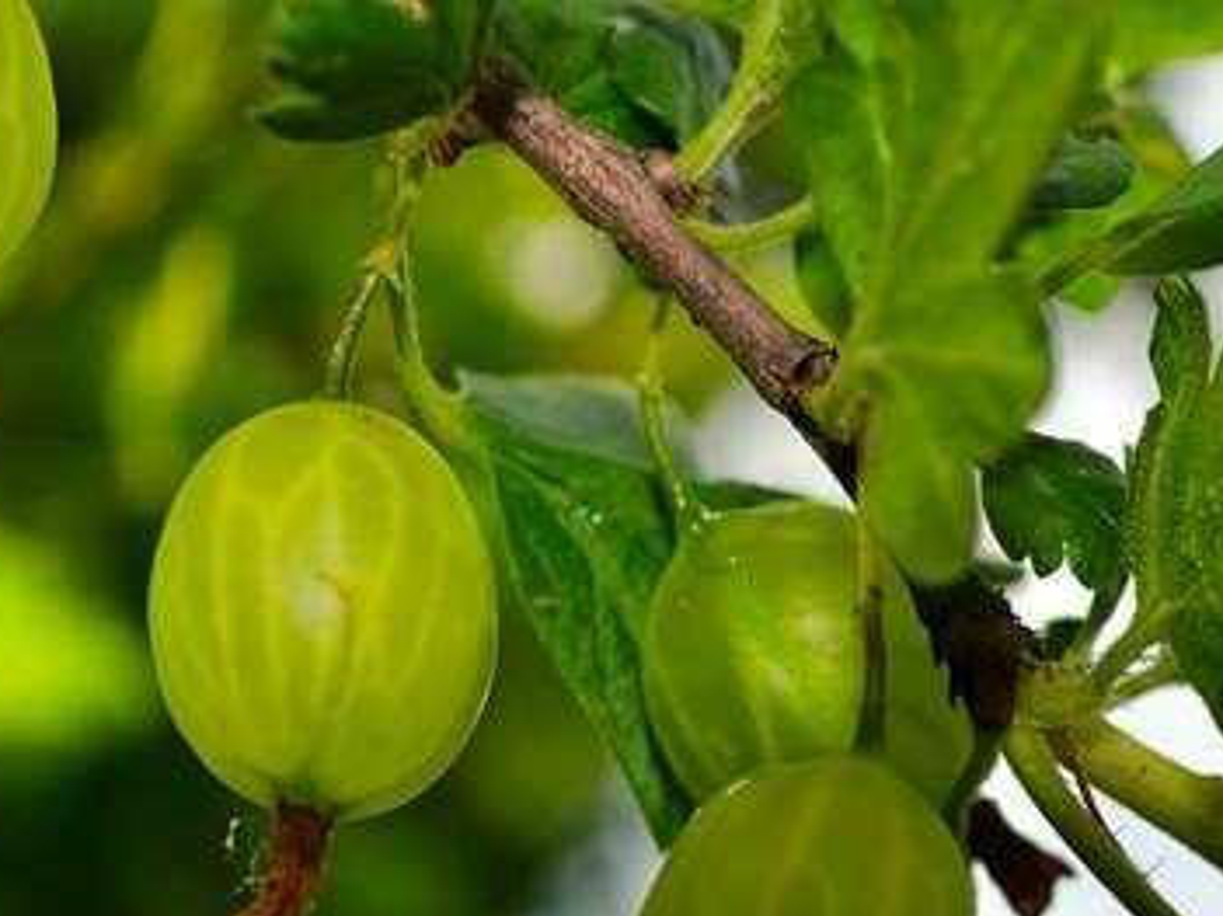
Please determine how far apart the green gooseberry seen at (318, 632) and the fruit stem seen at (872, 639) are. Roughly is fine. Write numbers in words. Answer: twenty-four millimetres
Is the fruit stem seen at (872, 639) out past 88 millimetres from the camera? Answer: yes
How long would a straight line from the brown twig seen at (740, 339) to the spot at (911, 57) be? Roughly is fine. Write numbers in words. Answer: nineteen millimetres
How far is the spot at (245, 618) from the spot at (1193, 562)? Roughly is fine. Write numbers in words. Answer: forty millimetres
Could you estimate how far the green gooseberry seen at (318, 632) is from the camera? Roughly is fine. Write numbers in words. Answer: two hundred fourteen millimetres
